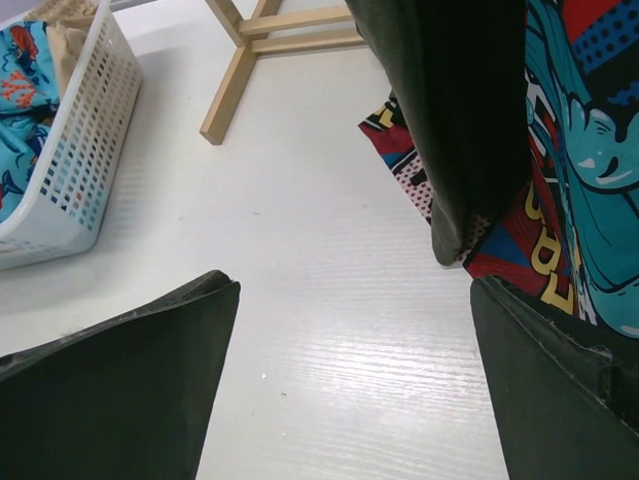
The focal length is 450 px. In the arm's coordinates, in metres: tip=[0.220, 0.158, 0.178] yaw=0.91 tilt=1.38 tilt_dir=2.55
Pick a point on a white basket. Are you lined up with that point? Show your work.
White basket: pixel (49, 230)
Spot straight below the gripper: (443, 377)
Offset right in the picture ≈ -0.351 m
Offset up in the picture ≈ 0.142 m
Picture right, in the arm's axes = (cos(yaw), sin(yaw)) = (cos(0.91), sin(0.91)) = (0.614, 0.790)
Picture up, in the arm's axes = (-sin(yaw), cos(yaw)) = (-0.790, 0.614)
Move = offset right × picture right + offset up × picture up = -0.351 × (0.614, 0.790) + 0.142 × (-0.790, 0.614) = (-0.328, -0.190) m
New position = tip + move = (0.220, 0.158) + (-0.328, -0.190) = (-0.108, -0.032) m
Distance to move = √((-0.328)² + (-0.190)²) = 0.379 m
Lined up (within 0.02 m)? 0.379 ≥ 0.02, so no
